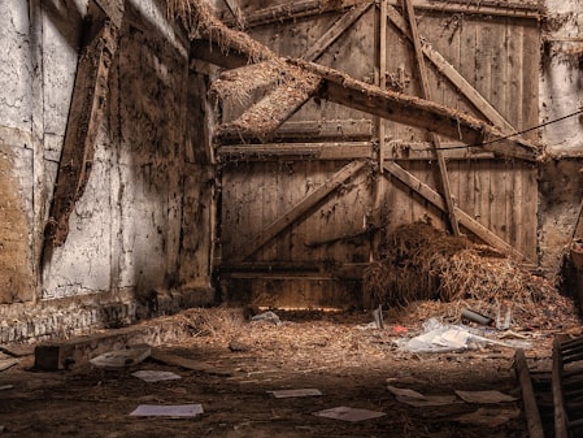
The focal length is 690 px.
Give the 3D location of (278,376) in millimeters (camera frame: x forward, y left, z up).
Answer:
(5428, 88, -1200)

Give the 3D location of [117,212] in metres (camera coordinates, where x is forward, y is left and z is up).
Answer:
(7.91, 1.93, 0.09)

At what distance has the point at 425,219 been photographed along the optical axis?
9602 millimetres

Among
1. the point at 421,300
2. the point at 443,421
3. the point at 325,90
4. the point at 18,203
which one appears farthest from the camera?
the point at 421,300

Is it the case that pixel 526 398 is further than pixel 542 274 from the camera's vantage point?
No

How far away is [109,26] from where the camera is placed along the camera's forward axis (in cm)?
733

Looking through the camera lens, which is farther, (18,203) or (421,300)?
(421,300)

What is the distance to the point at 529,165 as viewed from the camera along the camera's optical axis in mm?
9292

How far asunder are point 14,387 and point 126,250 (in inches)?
129

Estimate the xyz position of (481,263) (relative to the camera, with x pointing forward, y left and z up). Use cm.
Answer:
(865, -241, -55)

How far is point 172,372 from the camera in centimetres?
556

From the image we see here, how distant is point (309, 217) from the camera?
1006 centimetres

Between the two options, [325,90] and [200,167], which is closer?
[325,90]

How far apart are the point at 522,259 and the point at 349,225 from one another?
2.43 meters

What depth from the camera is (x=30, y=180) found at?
6.45m

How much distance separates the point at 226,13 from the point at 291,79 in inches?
138

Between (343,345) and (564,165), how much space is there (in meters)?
4.40

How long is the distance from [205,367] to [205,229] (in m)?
4.60

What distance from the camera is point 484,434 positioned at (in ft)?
11.8

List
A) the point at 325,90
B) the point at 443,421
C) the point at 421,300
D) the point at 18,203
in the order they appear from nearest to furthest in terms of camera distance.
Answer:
the point at 443,421
the point at 18,203
the point at 325,90
the point at 421,300

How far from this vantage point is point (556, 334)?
703 cm

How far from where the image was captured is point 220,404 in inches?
176

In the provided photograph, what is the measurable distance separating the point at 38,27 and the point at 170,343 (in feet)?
11.0
